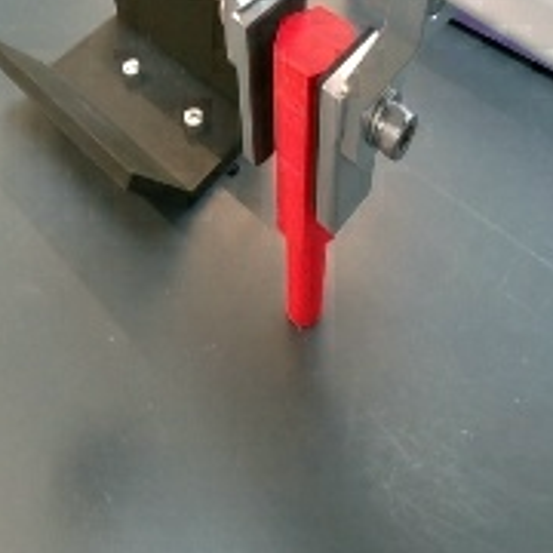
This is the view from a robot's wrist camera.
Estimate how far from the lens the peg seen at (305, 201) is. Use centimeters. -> 15.0
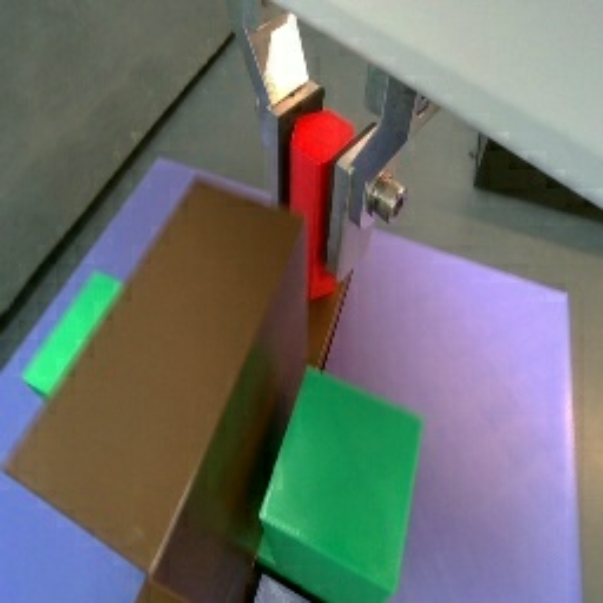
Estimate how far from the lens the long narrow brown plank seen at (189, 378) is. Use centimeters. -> 6.4
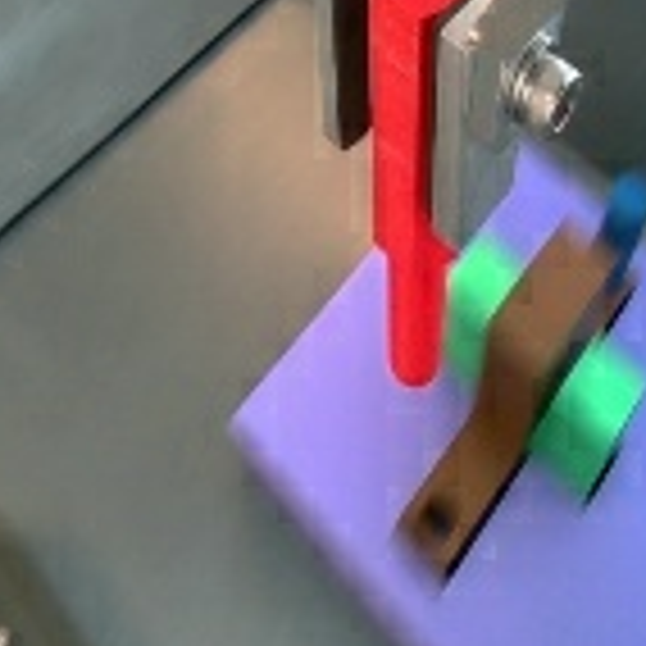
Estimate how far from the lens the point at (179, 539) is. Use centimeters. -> 42.5
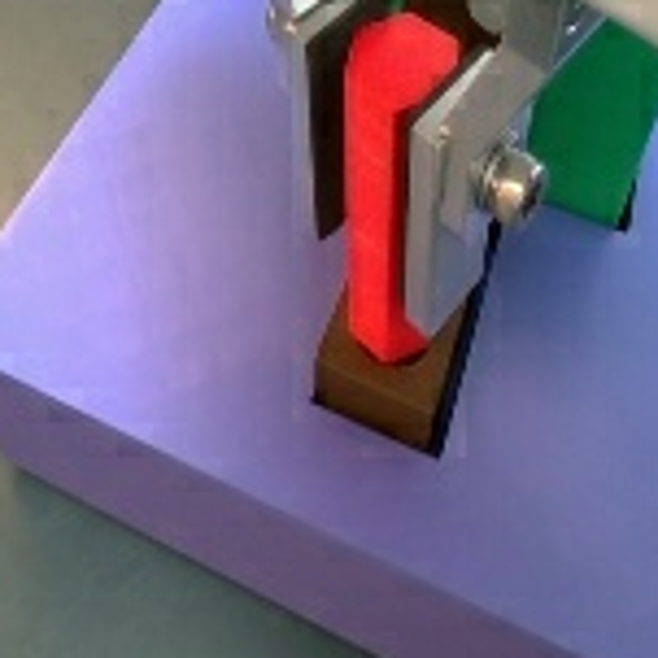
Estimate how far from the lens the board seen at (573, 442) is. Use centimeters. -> 16.4
